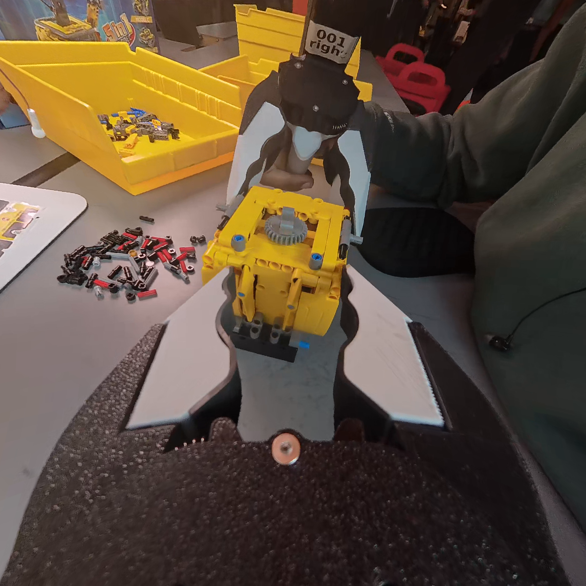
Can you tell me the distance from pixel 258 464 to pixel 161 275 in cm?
24.7

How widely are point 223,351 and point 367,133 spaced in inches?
9.19

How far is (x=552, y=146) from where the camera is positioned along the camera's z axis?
241 millimetres

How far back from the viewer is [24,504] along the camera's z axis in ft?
0.455

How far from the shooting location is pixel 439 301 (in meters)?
0.286

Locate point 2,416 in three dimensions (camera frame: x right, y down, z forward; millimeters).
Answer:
(-192, 81, 162)

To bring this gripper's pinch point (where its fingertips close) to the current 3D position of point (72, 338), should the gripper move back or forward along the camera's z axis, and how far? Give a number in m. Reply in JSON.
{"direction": "forward", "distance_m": 0.048}

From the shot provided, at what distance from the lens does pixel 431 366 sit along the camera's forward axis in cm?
7.5

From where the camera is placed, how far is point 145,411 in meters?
0.063

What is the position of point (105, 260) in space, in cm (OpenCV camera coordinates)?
(-19.6, -3.4, 25.6)

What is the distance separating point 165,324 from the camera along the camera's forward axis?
9.1 centimetres

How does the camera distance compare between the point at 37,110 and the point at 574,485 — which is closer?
the point at 574,485

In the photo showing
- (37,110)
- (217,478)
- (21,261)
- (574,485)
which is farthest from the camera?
(37,110)

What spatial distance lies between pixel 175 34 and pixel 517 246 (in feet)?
3.430

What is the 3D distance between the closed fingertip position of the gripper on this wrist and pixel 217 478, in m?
0.117

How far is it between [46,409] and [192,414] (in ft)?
0.605

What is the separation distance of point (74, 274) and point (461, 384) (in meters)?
0.306

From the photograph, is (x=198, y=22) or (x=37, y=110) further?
(x=198, y=22)

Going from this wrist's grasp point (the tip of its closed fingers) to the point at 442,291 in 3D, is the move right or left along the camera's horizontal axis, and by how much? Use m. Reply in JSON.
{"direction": "right", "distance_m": 0.180}

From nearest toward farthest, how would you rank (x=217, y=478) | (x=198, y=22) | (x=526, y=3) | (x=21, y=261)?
(x=217, y=478), (x=21, y=261), (x=526, y=3), (x=198, y=22)

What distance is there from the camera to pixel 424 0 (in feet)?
10.278

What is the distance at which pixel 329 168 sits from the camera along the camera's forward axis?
0.848 ft

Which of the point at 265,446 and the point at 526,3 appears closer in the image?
the point at 265,446

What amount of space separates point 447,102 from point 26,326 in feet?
4.608

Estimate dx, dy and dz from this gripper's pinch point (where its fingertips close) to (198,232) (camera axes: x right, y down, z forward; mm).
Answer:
(-117, -60, 151)

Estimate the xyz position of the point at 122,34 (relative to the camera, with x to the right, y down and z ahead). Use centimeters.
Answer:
(-31.1, -47.2, 45.0)

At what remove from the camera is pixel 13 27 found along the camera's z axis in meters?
0.348
